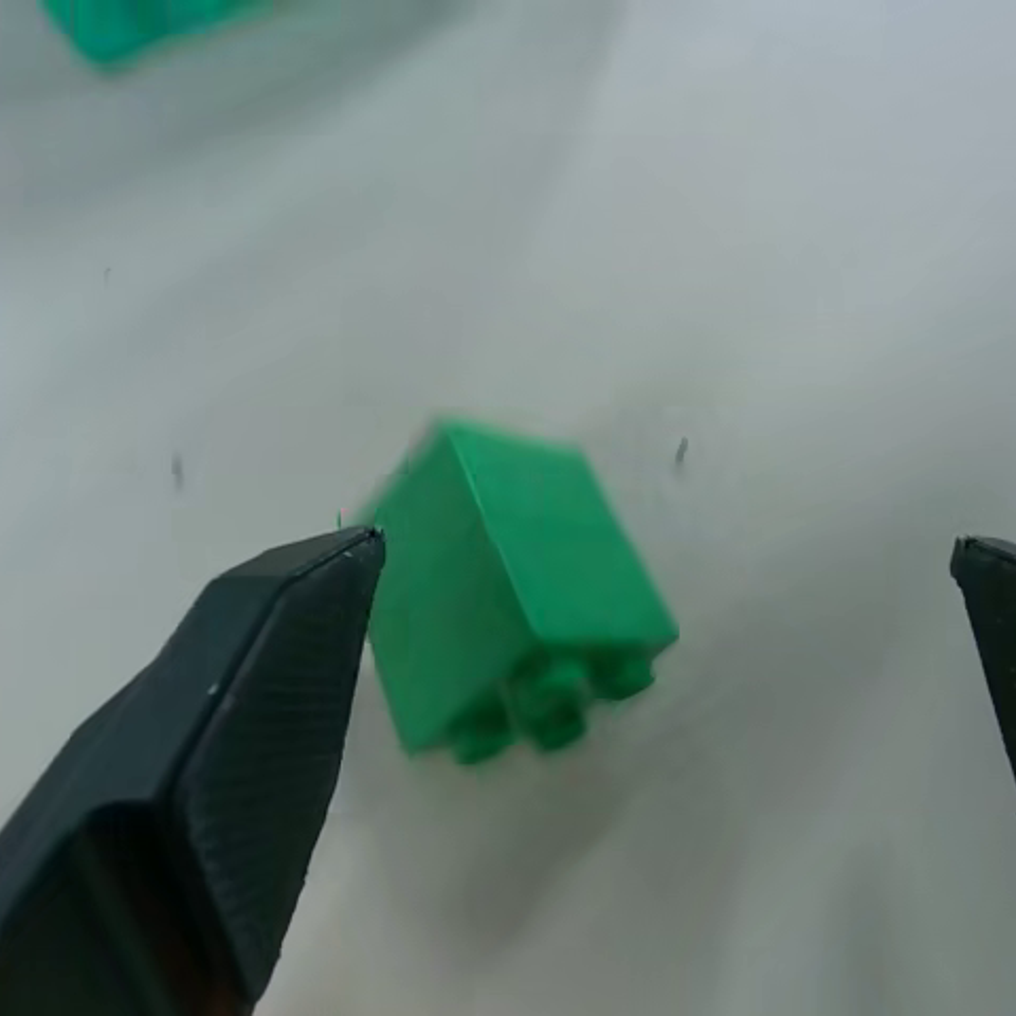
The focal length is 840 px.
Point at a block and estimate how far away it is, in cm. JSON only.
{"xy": [519, 593], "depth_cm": 12.2}
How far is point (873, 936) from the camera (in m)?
0.111
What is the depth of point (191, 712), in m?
0.060
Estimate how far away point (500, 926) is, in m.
0.122
